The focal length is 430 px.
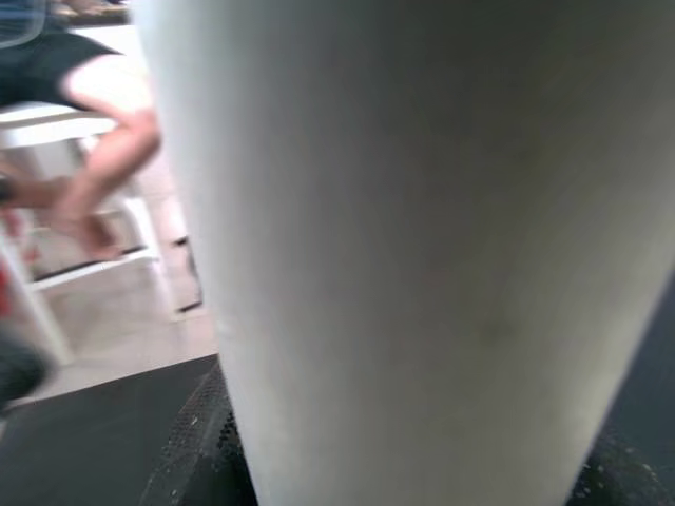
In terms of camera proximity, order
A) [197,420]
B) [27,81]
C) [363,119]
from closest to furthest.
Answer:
[363,119] < [197,420] < [27,81]

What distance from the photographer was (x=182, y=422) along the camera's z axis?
0.066 metres

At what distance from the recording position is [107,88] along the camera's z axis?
0.851 m

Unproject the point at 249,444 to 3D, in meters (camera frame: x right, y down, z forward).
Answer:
(-0.014, 0.031, 0.066)

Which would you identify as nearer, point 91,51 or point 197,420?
point 197,420

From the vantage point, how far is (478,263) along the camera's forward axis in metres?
0.045

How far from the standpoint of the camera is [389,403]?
56 millimetres

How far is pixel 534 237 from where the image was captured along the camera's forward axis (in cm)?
4.4

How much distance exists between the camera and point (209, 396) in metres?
0.068

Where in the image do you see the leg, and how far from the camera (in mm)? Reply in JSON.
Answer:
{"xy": [421, 241], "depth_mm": 45}

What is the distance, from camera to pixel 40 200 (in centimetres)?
89.3

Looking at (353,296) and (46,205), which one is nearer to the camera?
(353,296)

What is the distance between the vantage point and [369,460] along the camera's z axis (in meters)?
0.062

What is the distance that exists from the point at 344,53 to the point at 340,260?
0.021 meters

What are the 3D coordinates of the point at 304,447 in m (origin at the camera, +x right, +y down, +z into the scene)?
(-0.005, 0.029, 0.062)

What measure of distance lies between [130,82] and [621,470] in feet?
3.253

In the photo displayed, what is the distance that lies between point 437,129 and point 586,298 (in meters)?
0.026
